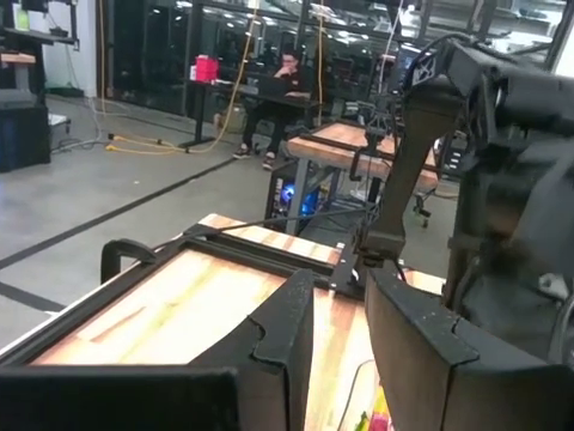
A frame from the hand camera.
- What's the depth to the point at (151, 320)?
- Roughly 0.596 m
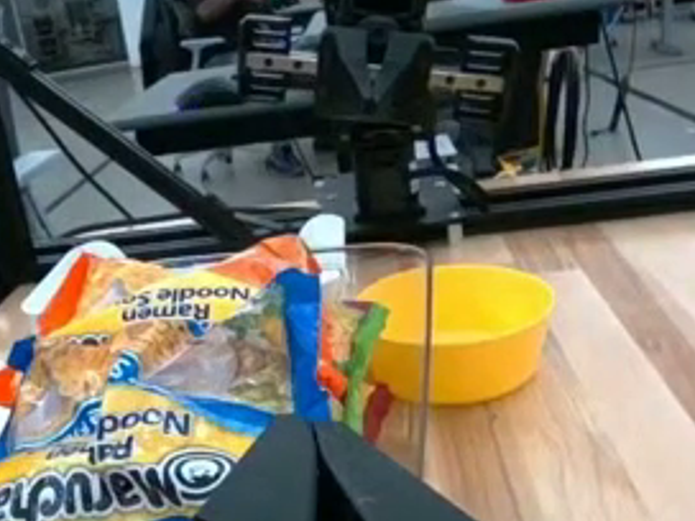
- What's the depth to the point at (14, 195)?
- Roughly 0.757 m
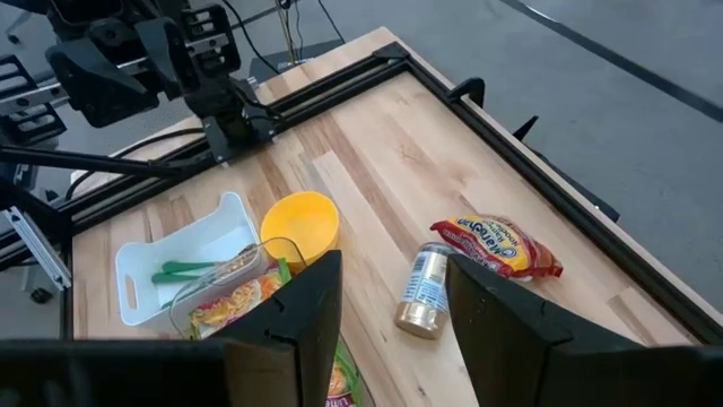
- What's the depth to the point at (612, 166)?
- Roughly 1.533 m
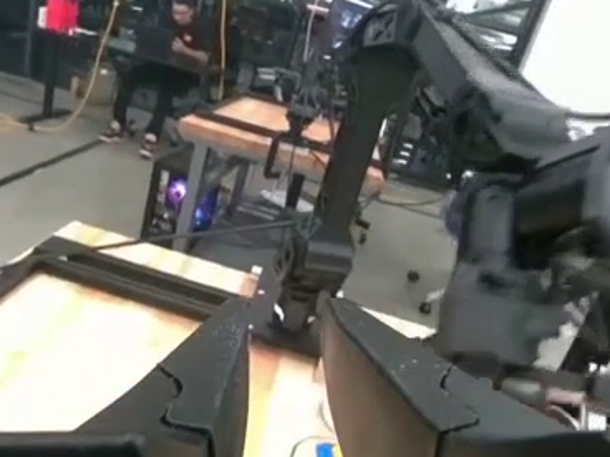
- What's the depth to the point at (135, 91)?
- Roughly 4.667 m
